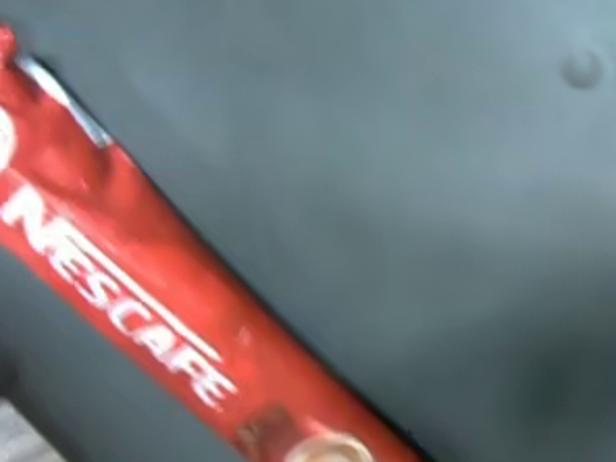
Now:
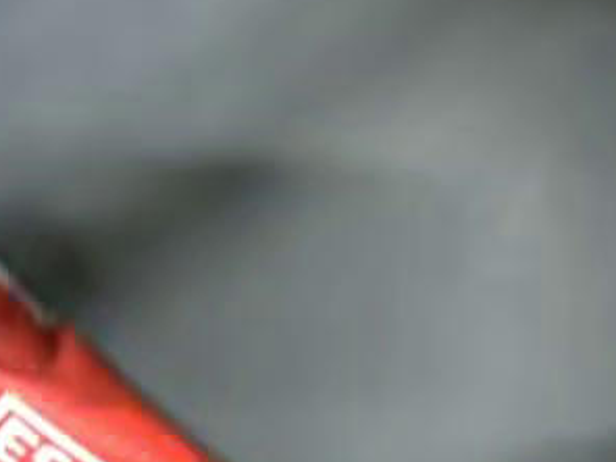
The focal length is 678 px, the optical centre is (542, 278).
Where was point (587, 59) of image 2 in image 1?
out of view
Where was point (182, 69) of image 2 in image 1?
out of view
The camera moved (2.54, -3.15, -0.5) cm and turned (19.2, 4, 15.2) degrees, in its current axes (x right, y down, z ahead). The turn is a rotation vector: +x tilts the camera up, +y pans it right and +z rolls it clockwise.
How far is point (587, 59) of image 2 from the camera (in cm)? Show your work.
In image 1: out of view, so can't triangulate
Depth ≈ 15.3 cm
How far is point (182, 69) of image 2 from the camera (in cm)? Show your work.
In image 1: out of view, so can't triangulate
Depth ≈ 13.7 cm
